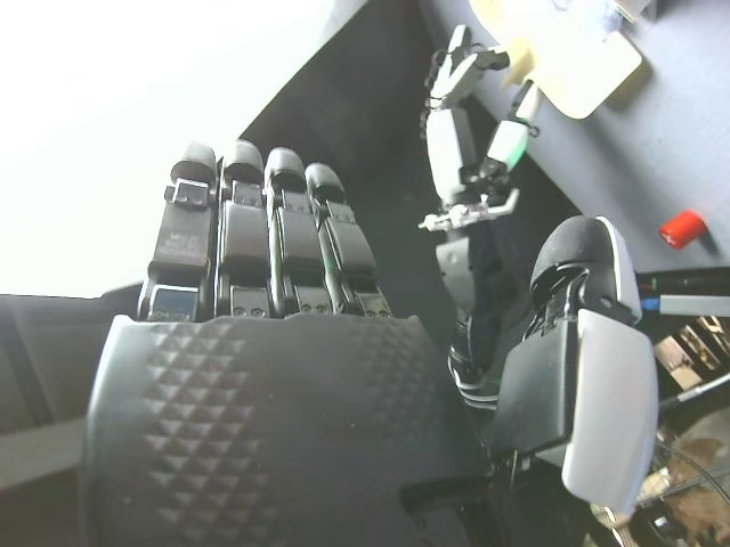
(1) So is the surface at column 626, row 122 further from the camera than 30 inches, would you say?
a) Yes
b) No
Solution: b
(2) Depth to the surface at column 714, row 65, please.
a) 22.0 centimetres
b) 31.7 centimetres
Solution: a
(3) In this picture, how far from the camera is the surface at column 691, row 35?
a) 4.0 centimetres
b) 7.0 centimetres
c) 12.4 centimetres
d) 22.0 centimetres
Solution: d
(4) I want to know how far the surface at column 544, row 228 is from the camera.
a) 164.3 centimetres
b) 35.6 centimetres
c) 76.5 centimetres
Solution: c
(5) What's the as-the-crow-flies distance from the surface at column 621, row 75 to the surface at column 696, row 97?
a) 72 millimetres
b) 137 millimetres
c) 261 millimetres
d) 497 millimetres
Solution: a
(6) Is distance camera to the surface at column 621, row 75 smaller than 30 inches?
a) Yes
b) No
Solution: a
